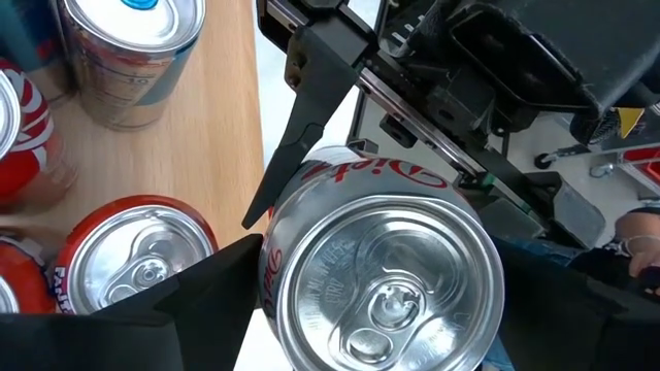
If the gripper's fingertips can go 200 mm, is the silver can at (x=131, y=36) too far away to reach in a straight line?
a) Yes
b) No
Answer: b
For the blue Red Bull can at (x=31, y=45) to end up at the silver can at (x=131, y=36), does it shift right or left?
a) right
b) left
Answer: a
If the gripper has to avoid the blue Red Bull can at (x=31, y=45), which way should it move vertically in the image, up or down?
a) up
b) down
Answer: b
